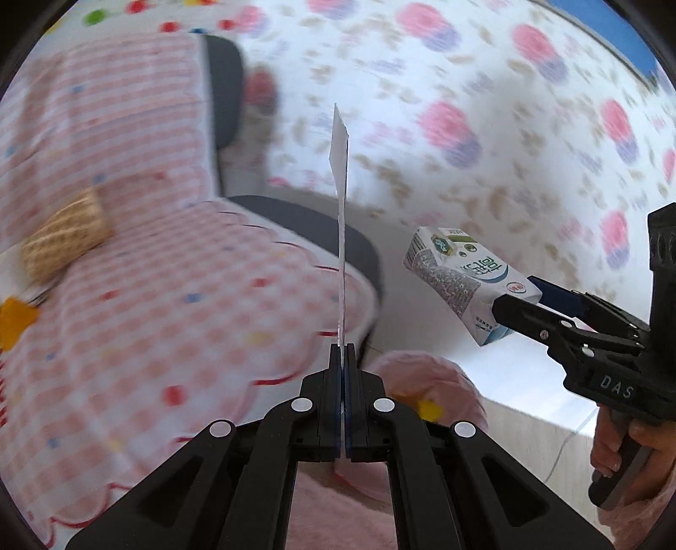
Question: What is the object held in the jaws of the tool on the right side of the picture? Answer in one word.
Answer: Carton

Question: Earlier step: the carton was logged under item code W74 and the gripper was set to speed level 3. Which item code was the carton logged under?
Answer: The carton was logged under item code W74.

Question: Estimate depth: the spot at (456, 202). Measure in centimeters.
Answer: I'd say 51.5 centimeters.

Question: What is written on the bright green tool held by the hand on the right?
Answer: The tool is black, not bright green, and it has "DAS" written on it.

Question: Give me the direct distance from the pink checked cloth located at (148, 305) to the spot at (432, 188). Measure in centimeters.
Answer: I get 55.7 centimeters.

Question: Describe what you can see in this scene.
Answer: A hand on the right is using a black gripper to hold a small printed drink carton, while another gripper at the bottom of the view holds a thin, pale, upright item. On the left is a pink and white checked cloth with a tan woven item on it. Behind them is a flowered wall or covering, with a pink bin-like container near the floor.

